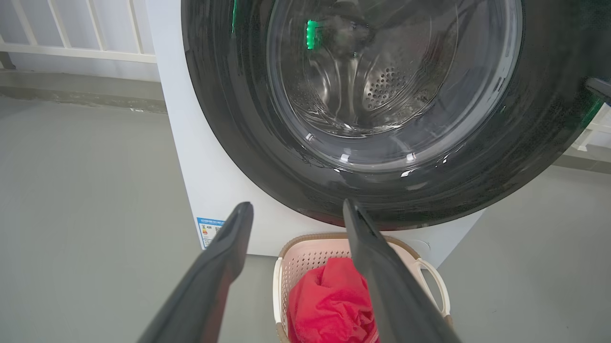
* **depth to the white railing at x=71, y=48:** 94.5 cm.
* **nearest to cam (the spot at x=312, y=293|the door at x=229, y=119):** The door at x=229, y=119.
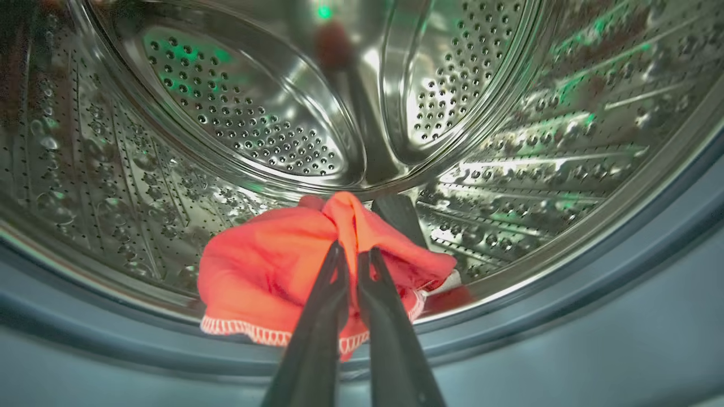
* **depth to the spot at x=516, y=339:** 16.6 cm.
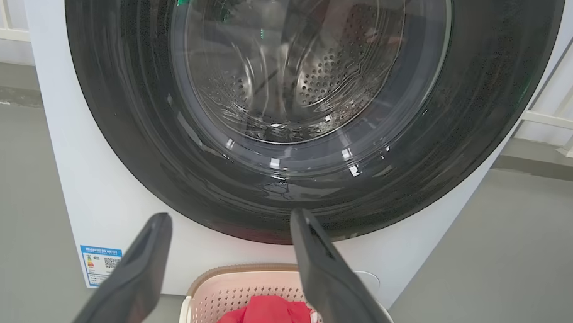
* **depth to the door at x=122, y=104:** 29.3 cm.
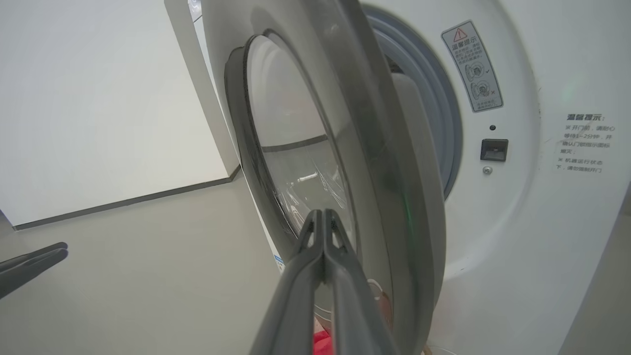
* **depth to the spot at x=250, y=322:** 62.9 cm.
